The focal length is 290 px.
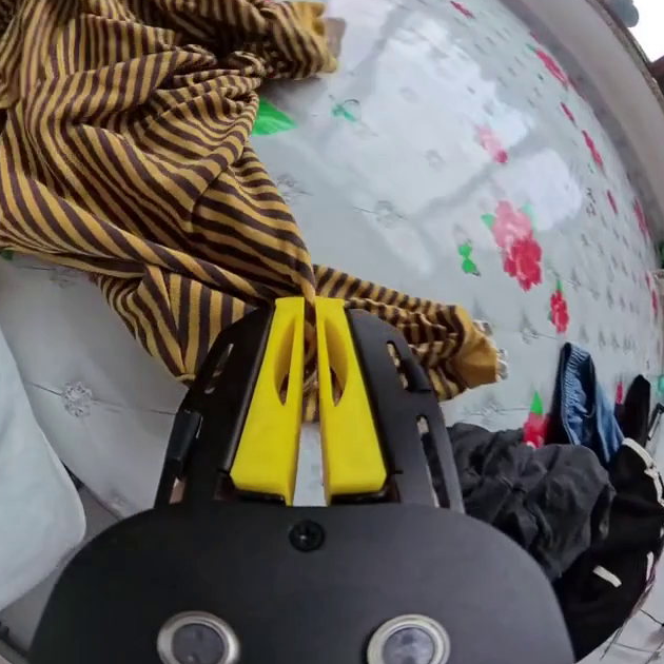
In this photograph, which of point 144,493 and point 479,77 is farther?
point 479,77

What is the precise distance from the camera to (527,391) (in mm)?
358

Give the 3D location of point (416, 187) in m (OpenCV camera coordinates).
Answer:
(0.098, -0.157, 0.298)

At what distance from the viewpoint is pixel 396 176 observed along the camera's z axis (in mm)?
289

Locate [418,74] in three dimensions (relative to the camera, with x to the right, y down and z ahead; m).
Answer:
(0.139, -0.364, 0.319)

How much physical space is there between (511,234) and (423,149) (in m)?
0.170

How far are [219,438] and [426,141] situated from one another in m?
0.382

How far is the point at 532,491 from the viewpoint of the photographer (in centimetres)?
26.8

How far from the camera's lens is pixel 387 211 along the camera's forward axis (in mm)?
283

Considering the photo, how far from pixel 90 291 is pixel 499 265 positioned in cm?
43.7

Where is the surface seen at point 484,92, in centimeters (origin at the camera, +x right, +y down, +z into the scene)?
(28.3, -40.5, 37.6)

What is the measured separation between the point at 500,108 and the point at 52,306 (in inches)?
26.96

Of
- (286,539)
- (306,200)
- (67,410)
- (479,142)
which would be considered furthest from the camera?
(479,142)

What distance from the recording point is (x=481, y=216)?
1.099ft

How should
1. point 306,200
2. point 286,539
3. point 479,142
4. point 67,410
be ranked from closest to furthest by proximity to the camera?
point 286,539, point 67,410, point 306,200, point 479,142

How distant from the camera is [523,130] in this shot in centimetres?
40.9

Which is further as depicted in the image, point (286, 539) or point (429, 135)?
point (429, 135)

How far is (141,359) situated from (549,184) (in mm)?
656

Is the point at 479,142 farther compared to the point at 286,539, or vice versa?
the point at 479,142

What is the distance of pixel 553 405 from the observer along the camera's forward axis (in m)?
0.388

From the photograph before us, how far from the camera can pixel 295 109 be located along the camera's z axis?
0.820 feet

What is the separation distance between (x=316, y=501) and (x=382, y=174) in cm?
32.5

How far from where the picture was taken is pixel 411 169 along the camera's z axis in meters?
0.297
